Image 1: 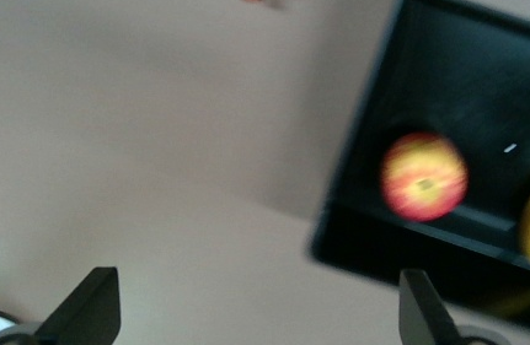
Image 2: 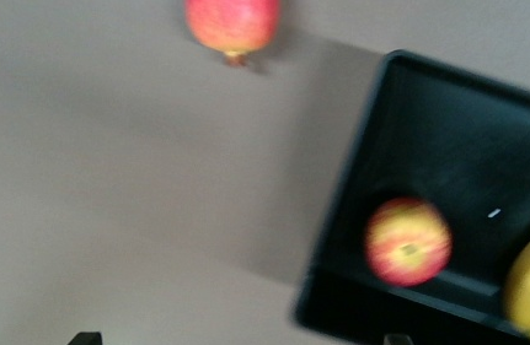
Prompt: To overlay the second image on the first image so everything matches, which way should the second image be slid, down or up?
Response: up

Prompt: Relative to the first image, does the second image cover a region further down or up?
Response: up

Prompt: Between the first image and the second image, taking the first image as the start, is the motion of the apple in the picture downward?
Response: yes

